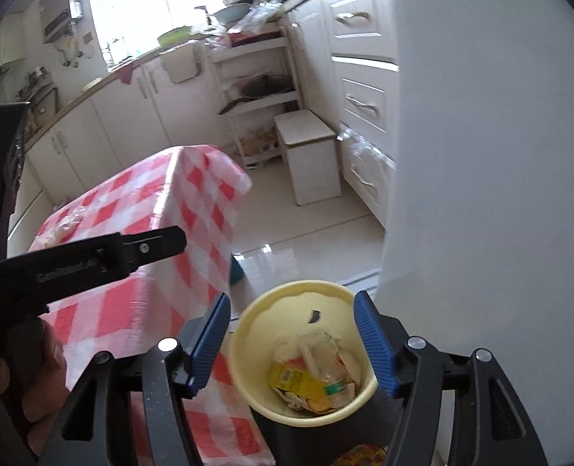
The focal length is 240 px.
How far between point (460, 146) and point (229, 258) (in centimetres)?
49.6

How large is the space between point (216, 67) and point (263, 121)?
400mm

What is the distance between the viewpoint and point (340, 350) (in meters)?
0.46

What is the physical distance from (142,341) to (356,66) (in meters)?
0.65

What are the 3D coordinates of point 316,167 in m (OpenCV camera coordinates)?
(0.106, -0.234, 0.841)

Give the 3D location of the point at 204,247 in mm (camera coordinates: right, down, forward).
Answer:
(-145, 25, 409)

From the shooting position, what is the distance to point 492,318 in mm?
154

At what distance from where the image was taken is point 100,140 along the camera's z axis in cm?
108.2

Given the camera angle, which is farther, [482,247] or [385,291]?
[385,291]

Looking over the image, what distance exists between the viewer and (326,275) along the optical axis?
0.70 m

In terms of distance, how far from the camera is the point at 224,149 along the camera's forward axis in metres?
1.35

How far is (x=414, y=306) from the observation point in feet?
1.03

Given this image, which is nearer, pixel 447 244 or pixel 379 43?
pixel 447 244

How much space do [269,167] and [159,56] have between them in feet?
2.94

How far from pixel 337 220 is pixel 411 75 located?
685 mm

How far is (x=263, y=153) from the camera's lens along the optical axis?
3.857 feet

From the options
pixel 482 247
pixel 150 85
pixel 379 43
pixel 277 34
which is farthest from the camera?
pixel 150 85

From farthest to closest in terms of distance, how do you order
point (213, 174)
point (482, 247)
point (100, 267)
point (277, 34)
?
point (277, 34), point (213, 174), point (482, 247), point (100, 267)

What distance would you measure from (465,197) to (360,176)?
550 millimetres

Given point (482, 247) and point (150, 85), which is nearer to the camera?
point (482, 247)

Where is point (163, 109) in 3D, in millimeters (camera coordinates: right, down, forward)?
(-691, -691, 1098)

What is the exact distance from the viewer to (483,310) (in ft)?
0.55

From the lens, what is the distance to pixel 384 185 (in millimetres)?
569
